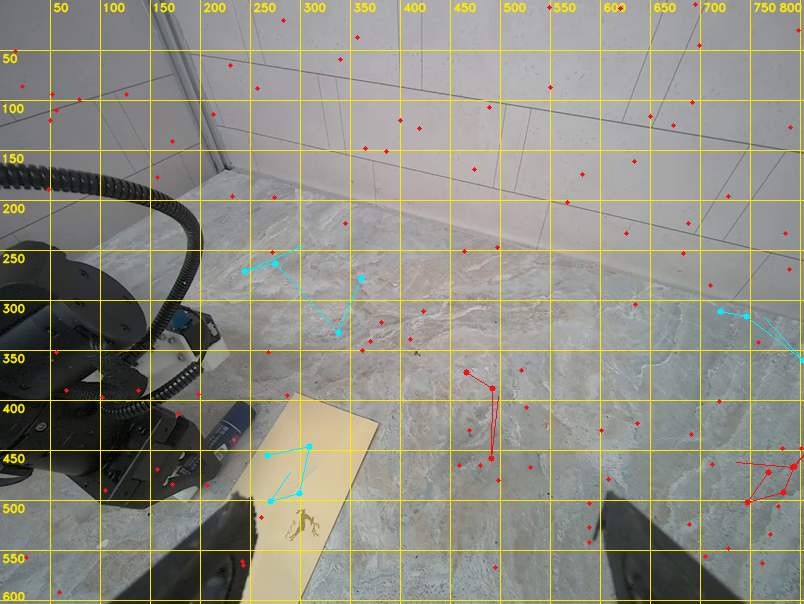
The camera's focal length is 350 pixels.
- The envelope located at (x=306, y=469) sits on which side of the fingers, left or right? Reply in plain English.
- To bring the tool in line with the envelope located at (x=306, y=469), nudge it left.
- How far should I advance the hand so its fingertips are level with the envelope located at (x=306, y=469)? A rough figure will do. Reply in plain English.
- Along the gripper's pointing direction, the envelope located at (x=306, y=469) lies ahead of the fingertips by 20cm.
